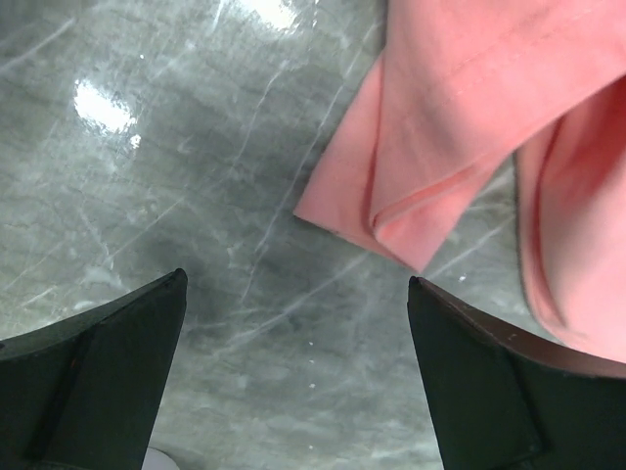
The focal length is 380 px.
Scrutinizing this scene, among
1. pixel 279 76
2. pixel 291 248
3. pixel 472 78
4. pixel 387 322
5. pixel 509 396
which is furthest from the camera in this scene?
pixel 387 322

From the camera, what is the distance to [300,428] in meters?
0.200

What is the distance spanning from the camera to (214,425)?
0.190 meters

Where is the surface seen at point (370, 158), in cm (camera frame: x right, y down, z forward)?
(2.2, -2.9, 14.1)

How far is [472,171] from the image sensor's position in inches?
4.65

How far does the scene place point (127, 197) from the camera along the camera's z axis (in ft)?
0.459

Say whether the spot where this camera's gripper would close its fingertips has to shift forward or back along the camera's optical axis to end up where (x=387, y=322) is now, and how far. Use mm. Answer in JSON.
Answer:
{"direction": "forward", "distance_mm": 30}

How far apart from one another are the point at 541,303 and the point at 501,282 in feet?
0.079

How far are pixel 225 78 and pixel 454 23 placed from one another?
73 millimetres

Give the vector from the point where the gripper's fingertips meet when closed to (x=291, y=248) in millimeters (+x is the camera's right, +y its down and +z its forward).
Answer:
(-2, -13, 8)

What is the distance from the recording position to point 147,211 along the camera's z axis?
0.469 feet

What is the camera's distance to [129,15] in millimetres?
118

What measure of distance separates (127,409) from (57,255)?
0.075 metres

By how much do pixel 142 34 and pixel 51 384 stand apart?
10.4cm

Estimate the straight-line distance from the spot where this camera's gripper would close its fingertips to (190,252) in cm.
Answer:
4.4

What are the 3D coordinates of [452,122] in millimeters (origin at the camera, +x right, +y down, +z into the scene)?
(42, -34, 114)

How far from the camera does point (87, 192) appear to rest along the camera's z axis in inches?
5.40

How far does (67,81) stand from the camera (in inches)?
4.82

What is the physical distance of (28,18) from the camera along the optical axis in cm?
11.5

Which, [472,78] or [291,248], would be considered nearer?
[472,78]

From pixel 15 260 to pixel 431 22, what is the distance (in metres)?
0.167

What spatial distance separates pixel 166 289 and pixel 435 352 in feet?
0.294

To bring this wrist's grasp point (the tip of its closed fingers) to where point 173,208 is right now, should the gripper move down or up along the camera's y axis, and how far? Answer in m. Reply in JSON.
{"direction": "up", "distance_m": 0.029}

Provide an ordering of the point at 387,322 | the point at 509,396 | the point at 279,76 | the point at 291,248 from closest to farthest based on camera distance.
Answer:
the point at 509,396 < the point at 279,76 < the point at 291,248 < the point at 387,322

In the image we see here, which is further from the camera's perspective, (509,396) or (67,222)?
(67,222)

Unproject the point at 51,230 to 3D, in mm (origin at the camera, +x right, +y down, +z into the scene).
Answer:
(-97, -3, 141)
